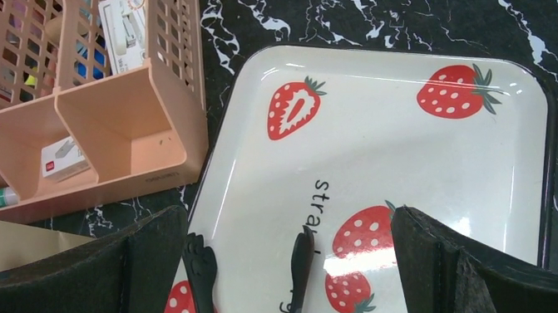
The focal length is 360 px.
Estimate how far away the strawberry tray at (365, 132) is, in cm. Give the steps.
Physical span ~ 26.5 cm
Edges: (195, 202), (547, 221)
Span in pixels = sqrt((547 - 195)**2 + (221 - 202)**2) = 353 px
Distance from the camera = focal length * physical span / span in pixels = 360 * 26.5 / 353 = 27.0 cm
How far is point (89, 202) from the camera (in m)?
0.328
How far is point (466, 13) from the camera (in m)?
0.319
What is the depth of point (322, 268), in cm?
27.3
